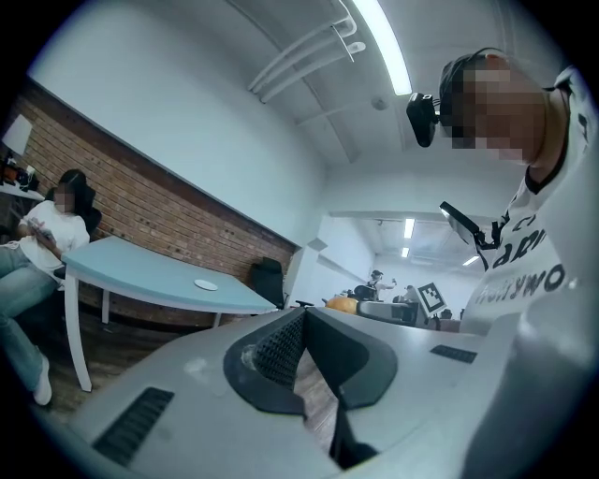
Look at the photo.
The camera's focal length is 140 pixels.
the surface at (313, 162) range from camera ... 225 cm
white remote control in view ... N
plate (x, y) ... (204, 283)
